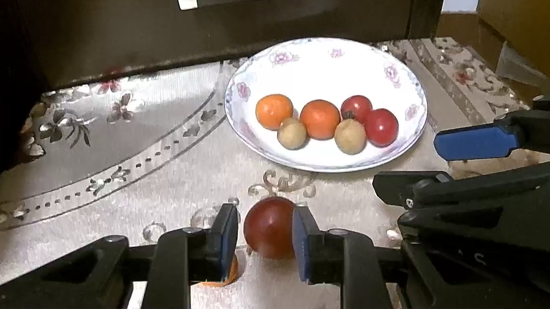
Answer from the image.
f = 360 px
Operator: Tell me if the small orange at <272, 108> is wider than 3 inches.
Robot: no
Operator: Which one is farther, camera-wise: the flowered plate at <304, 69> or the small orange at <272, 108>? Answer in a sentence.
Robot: My answer is the flowered plate.
